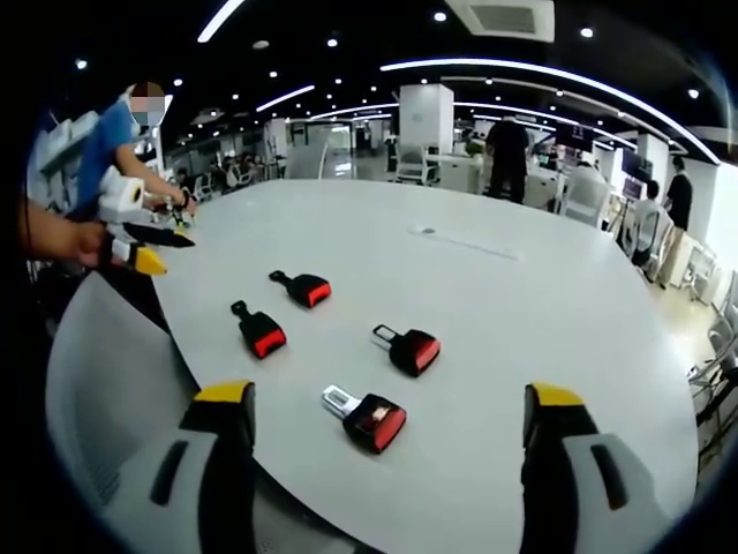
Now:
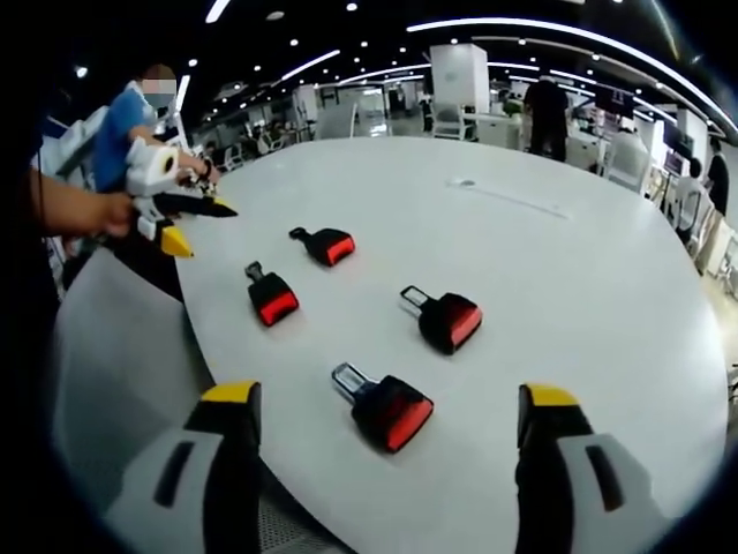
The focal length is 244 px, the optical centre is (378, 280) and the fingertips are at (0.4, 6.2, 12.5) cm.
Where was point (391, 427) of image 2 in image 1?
[375, 431]
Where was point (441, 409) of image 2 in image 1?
[412, 418]
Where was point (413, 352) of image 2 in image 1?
[385, 376]
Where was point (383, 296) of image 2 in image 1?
[357, 333]
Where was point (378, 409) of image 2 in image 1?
[363, 419]
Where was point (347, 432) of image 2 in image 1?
[336, 440]
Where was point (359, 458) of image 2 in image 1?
[348, 461]
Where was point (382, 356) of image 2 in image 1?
[360, 379]
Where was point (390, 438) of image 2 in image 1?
[375, 439]
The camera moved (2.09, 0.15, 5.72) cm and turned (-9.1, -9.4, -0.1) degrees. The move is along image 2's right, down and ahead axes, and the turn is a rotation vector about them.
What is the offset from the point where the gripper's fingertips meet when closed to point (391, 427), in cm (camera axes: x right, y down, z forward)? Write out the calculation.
In image 1: (375, 431)
Lens distortion: too large to triangulate
Estimated depth ≈ 14.6 cm
Right of the camera ≈ 0.9 cm
Down from the camera ≈ 10.2 cm
Offset = (right, down, depth) − fingertips = (0.9, 10.2, 14.6) − (0.4, 6.2, 12.5) = (0.5, 4.0, 2.1) cm
Would the fingertips close on that exact spot? no
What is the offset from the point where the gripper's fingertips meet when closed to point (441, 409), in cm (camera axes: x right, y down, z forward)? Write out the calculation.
In image 1: (412, 418)
Lens distortion: too large to triangulate
Estimated depth ≈ 17.5 cm
Right of the camera ≈ 5.1 cm
Down from the camera ≈ 10.5 cm
Offset = (right, down, depth) − fingertips = (5.1, 10.5, 17.5) − (0.4, 6.2, 12.5) = (4.7, 4.3, 5.0) cm
Would the fingertips close on that exact spot? no
